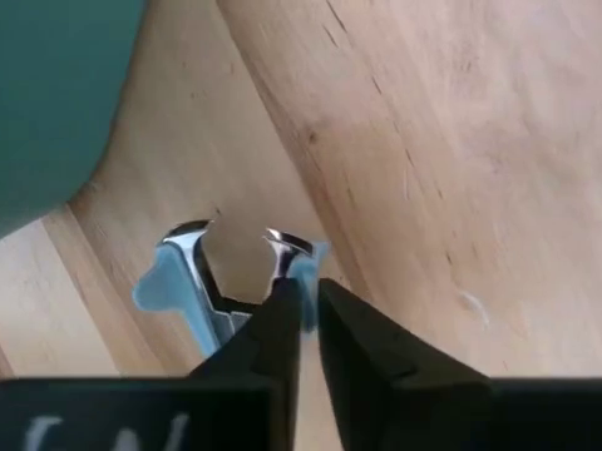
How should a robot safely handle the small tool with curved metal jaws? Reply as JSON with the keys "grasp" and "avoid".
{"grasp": "hold it gently by the plastic-covered sides", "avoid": "touching the pointed metal tips"}
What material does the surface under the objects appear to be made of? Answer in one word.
Wood
Depth estimate for the blue staple remover at 205,278, please. Tell me briefly.
Roughly 0.130 meters from the viewpoint.
How far do you reckon the blue staple remover at 205,278 is from the point at 154,356? Tell me briefly.
Roughly 0.043 meters in a straight line.
How far does the camera sit from the point at 3,174? Tell me briefly.
About 0.085 meters from the camera.
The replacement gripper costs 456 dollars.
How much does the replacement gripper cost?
The replacement gripper costs 456 dollars.
depth from camera for the point at 154,356
Tell me briefly.
0.147 meters, roughly.
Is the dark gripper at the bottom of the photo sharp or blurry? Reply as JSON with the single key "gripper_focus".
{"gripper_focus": "blurry"}
